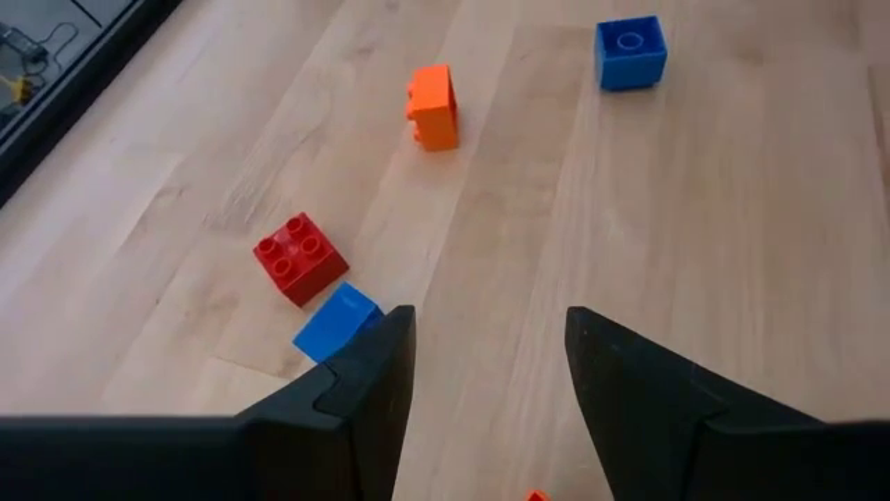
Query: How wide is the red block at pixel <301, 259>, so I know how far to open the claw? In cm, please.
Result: That'd be about 3 centimeters.
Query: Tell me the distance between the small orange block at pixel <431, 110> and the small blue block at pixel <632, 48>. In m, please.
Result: Roughly 0.11 meters in a straight line.
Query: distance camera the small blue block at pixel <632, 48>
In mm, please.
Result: It's about 238 millimeters away.
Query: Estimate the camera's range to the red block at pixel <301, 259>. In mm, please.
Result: 210 millimeters, roughly.
